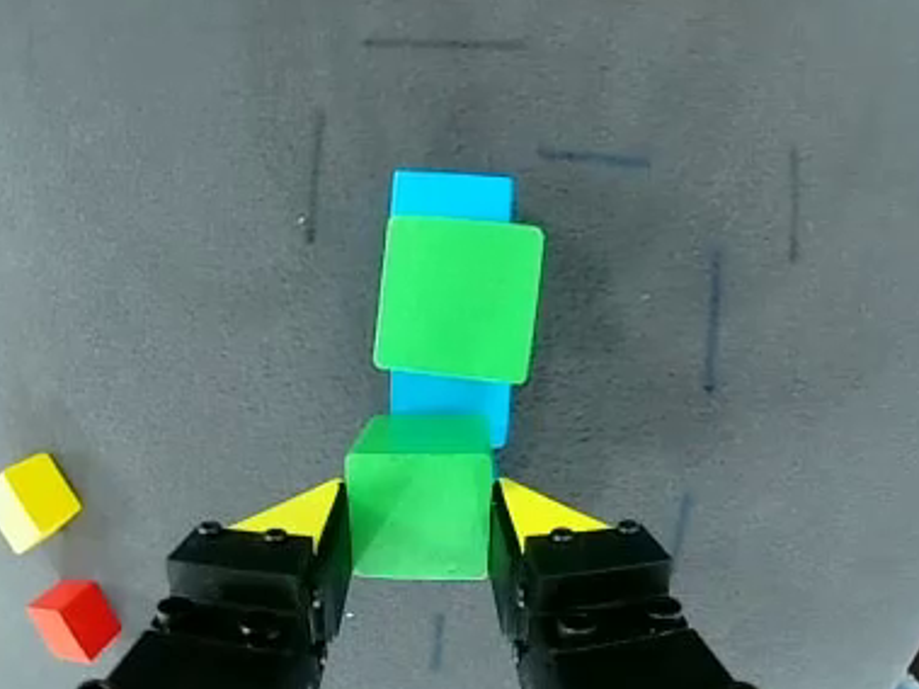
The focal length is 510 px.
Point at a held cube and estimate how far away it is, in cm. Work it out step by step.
Position in the image: (418, 481)
Endpoints: (347, 497), (491, 497)
Apparent size = 491 − 347 = 144 px
True size ≈ 2.8 cm
Distance from the camera = focal length × true size / apparent size = 510 × 2.8 / 144 = 9.9 cm
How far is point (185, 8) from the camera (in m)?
0.157
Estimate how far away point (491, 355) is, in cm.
9.5
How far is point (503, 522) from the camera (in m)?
0.087
